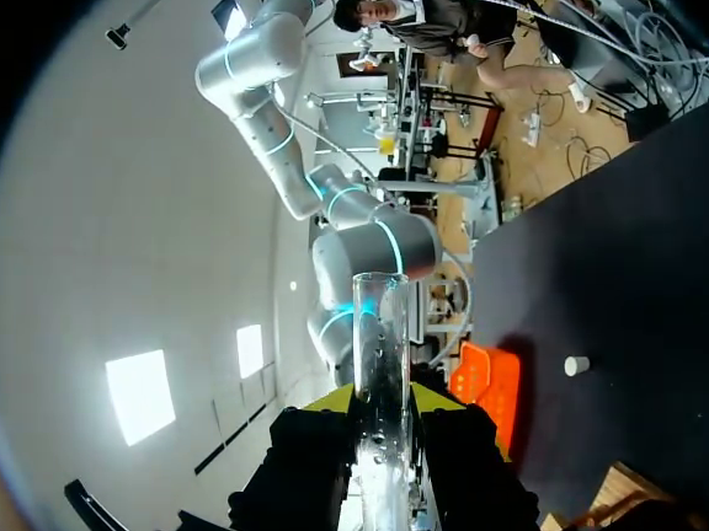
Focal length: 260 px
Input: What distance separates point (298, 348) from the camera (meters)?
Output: about 4.625 meters
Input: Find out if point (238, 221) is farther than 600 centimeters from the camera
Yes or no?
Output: no
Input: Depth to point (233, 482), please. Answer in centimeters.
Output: about 189.8 centimeters
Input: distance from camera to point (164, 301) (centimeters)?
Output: about 168.4 centimeters
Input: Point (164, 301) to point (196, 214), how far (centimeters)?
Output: about 87.7 centimeters
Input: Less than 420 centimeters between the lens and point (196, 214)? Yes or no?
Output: yes
